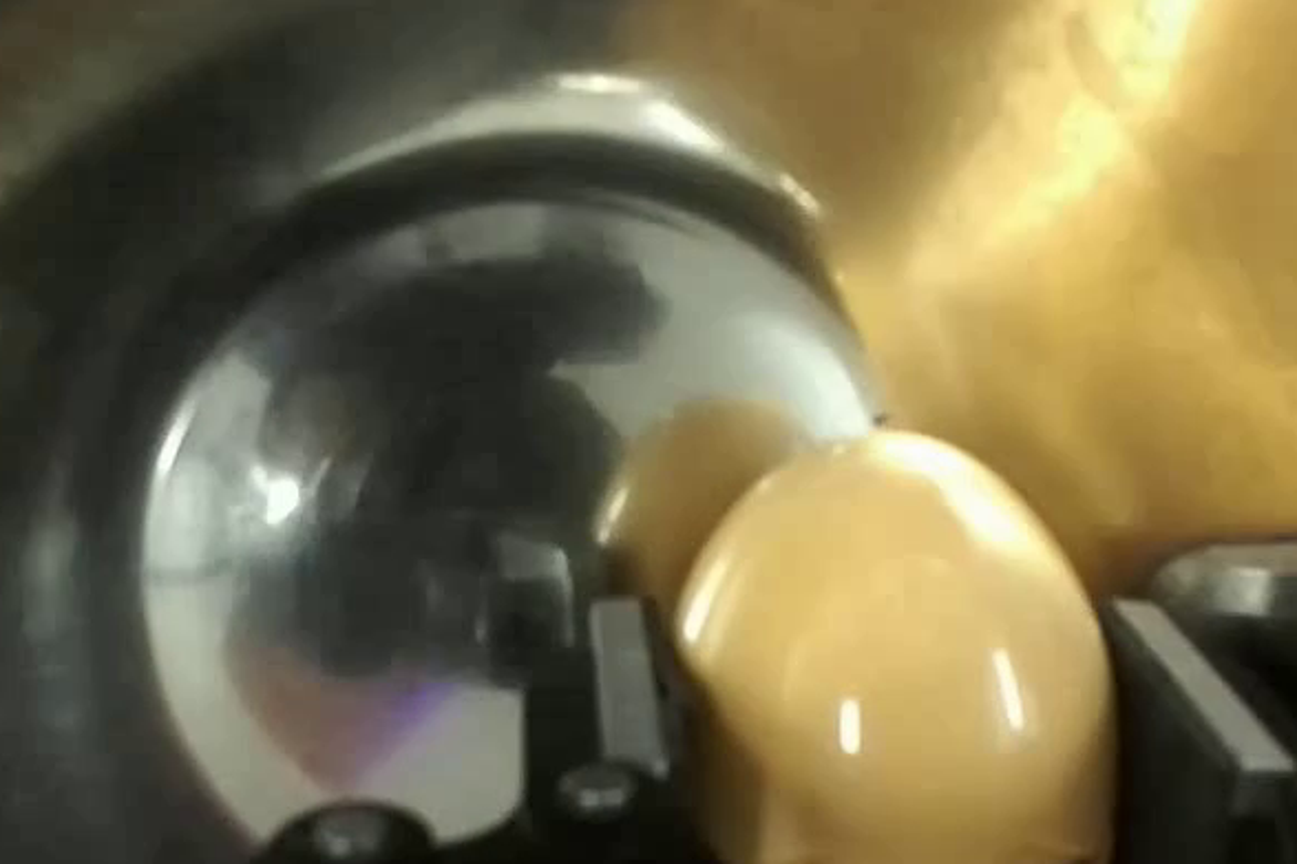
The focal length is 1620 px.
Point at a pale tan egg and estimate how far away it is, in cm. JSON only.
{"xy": [887, 626], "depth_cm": 14.9}
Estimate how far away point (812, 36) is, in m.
0.148
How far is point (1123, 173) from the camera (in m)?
0.147
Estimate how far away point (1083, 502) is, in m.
0.161
